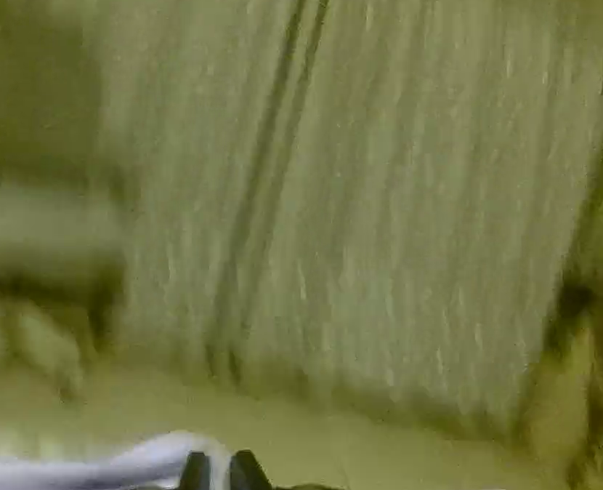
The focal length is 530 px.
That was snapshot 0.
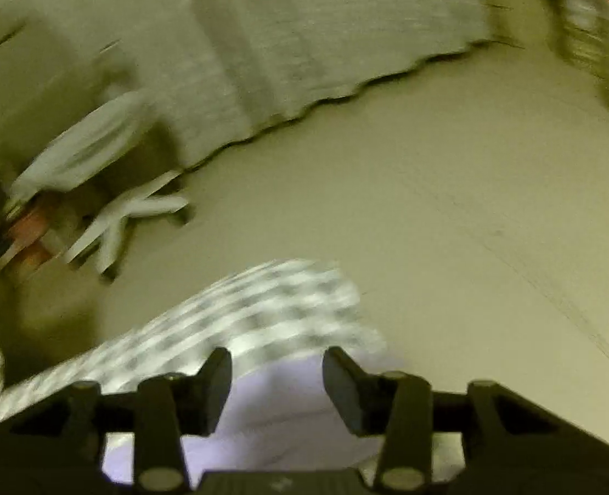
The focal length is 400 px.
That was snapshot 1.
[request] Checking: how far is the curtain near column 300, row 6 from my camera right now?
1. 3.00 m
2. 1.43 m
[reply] 2
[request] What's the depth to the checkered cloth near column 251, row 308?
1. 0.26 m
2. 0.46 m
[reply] 1
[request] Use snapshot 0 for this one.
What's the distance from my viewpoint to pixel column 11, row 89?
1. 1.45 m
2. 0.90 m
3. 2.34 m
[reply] 1
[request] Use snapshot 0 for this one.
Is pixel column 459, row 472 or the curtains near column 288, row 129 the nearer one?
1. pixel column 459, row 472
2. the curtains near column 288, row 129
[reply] 1
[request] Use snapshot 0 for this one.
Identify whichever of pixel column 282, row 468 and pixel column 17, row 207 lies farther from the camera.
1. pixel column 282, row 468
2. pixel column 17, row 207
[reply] 2
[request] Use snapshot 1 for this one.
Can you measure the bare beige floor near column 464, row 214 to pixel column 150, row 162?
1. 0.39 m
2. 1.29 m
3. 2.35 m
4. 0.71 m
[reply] 2
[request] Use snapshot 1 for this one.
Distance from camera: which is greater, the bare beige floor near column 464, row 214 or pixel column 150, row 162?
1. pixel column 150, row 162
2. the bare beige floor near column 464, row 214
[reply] 1
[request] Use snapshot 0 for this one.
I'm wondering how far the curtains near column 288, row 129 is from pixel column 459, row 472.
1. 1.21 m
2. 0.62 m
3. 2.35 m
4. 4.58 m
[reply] 1
